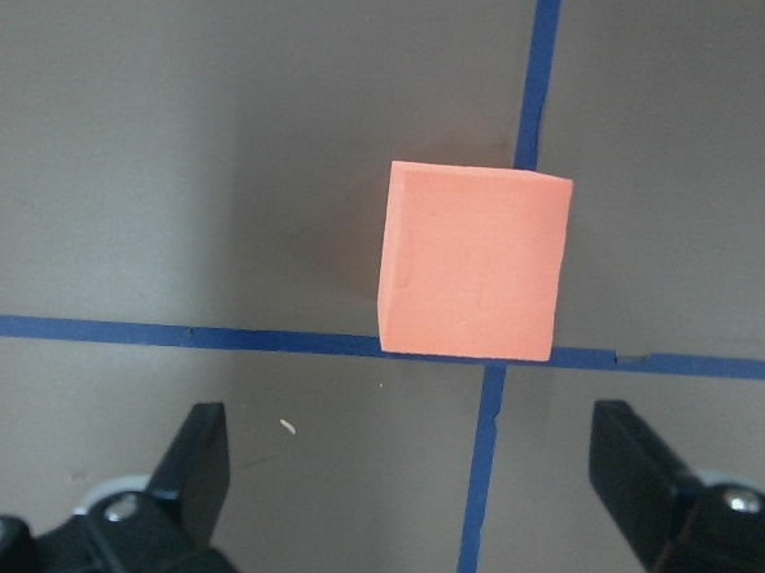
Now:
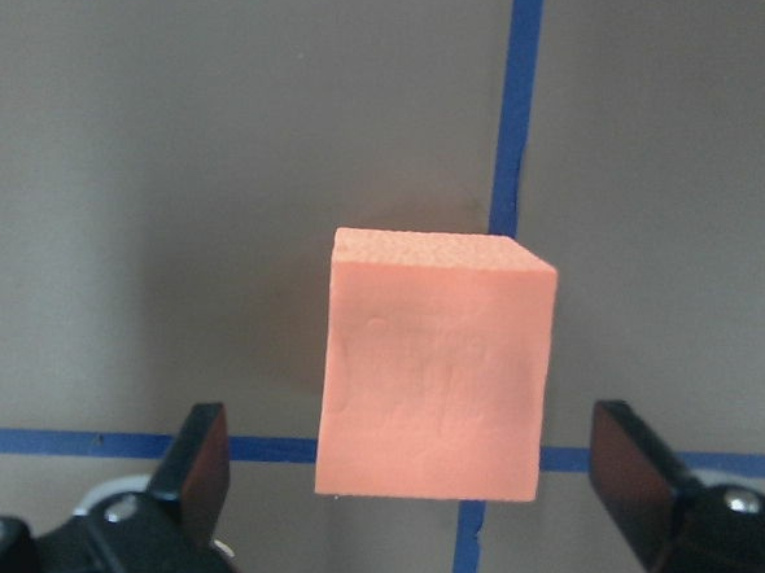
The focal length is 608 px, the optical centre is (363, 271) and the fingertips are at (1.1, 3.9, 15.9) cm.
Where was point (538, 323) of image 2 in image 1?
[558, 221]
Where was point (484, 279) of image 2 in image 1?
[517, 186]
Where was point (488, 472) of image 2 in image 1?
[514, 336]
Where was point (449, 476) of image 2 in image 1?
[484, 339]
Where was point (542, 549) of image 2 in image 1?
[548, 431]
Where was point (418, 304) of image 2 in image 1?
[465, 204]
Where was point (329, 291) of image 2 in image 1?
[388, 205]
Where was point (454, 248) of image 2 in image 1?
[490, 171]
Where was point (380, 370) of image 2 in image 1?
[435, 255]
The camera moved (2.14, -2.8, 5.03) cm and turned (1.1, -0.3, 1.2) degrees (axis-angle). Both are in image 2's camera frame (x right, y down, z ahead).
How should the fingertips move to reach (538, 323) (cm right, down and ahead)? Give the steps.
Match in image 1: (558, 221)
Lens distortion: small
Corrected for the turn = (558, 221) rotated by (-1.1, 0.3, -1.2) degrees = (560, 229)
Parallax in y = 229 - 323 = -94 px
Pixels from centre = 229 - 271 = -42 px
Depth = (focal length * move down - pixels from centre * move ahead) / parallax = (608 * (-2.8) - (-42) * 5.03) / (-94) = (-1702.4 - (-211.26)) / (-94) = -1491.14 / (-94) = 15.9 cm
Right of the camera = (x - centre x) * depth / focal length = (538 - 363) * 15.9 / 608 = 4.6 cm
Down from the camera = (y - centre y) * depth / focal length = (323 - 271) * 15.9 / 608 = 1.4 cm
Offset = (right, down, depth) - fingertips = (4.6, 1.4, 15.9) - (1.1, 3.9, 15.9) = (3.5, -2.5, 0.0) cm
Would closing now pinch that exact spot? no
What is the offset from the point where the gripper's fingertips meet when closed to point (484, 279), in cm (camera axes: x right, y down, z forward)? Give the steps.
Match in image 1: (517, 186)
Lens distortion: small
Corrected for the turn = (517, 186) rotated by (-1.1, 0.3, -1.2) degrees = (518, 195)
Parallax in y = 195 - 279 = -84 px
Pixels from centre = 195 - 271 = -76 px
Depth = (focal length * move down - pixels from centre * move ahead) / parallax = (608 * (-2.8) - (-76) * 5.03) / (-84) = (-1702.4 - (-382.28)) / (-84) = -1320.12 / (-84) = 15.7 cm
Right of the camera = (x - centre x) * depth / focal length = (484 - 363) * 15.7 / 608 = 3.1 cm
Down from the camera = (y - centre y) * depth / focal length = (279 - 271) * 15.7 / 608 = 0.2 cm
Offset = (right, down, depth) - fingertips = (3.1, 0.2, 15.7) - (1.1, 3.9, 15.9) = (2.0, -3.7, -0.2) cm
Would closing now pinch that exact spot? no
